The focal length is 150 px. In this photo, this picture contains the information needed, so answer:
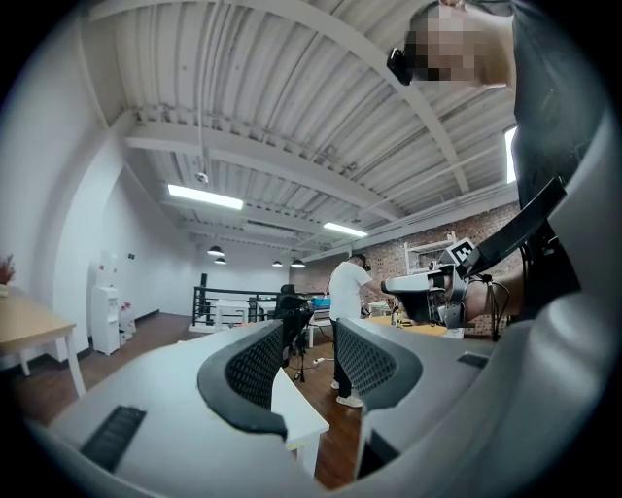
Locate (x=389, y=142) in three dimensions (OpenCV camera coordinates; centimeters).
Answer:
(105.2, -141.7, 158.3)

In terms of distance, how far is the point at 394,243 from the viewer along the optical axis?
3736 millimetres

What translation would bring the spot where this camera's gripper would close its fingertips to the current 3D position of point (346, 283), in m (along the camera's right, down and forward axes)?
(0.351, 0.308, 1.324)

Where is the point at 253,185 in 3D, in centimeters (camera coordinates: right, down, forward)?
(-110.7, -120.2, 258.5)

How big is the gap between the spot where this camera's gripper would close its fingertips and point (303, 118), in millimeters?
1988

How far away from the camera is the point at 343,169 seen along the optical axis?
220.6 centimetres

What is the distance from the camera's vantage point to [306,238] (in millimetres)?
4862

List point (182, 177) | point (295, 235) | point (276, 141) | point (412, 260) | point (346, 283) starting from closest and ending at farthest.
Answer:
1. point (346, 283)
2. point (276, 141)
3. point (182, 177)
4. point (412, 260)
5. point (295, 235)

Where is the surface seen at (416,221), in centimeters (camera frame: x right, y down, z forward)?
(266.0, -66.9, 320.4)

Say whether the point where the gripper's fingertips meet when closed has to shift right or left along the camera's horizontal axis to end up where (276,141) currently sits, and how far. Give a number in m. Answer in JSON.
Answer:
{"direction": "left", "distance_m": 0.467}

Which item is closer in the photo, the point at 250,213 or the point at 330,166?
the point at 330,166

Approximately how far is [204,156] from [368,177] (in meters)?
2.495

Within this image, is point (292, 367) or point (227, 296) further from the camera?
point (227, 296)

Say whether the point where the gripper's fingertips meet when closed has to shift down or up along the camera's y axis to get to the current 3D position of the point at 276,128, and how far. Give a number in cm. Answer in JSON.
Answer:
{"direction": "up", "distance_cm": 151.7}

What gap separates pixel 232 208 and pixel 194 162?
4.518ft

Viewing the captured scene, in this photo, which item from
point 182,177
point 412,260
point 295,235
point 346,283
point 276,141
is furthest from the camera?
point 295,235

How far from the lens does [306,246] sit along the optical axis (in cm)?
541.5

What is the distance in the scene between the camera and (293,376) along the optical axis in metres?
1.564

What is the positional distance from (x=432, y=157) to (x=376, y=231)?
2.357m

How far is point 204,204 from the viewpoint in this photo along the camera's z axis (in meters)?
2.806

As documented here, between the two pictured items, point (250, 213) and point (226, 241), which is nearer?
point (250, 213)

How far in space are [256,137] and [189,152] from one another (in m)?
0.866

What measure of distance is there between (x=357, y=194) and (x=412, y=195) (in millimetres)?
1417

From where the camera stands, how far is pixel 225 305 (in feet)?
7.486

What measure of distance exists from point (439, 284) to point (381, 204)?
3.055 metres

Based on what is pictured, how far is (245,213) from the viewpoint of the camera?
3265mm

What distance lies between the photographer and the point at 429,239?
3.019 metres
